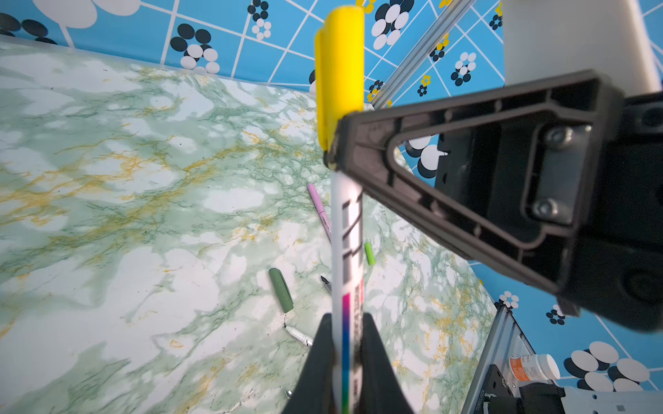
How far is the yellow cap at column 342, row 64 from the white pen at column 346, row 233, in millimeters? Roughly is fine.
Answer: Looks like 44 millimetres.
How far is the surface at column 155, row 71 from the surface at column 457, row 60, in millimeters? Roughly is fine.
Answer: Looks like 724 millimetres.
How far is the surface at column 241, row 271 from the surface at column 118, row 161, in millimeters? Roughly is fine.
Answer: Looks like 195 millimetres.
How far is the surface at column 93, row 217 from the surface at column 133, row 203, in millimeters? Roughly is fine.
Answer: Looks like 34 millimetres.
I need the depth offset of the surface at column 155, row 71 relative to the white pen at column 346, row 233, please. Answer in millimeters. Roughly is fine.
Answer: Depth difference is 306 millimetres.
Need depth of the yellow cap at column 342, row 64 from the camera. Answer in millimeters. Roughly is fine.
Answer: I'd say 63 millimetres.
Does the surface at column 457, row 60 or the surface at column 241, row 271 sit farther from the camera?
Answer: The surface at column 457, row 60 is further away.
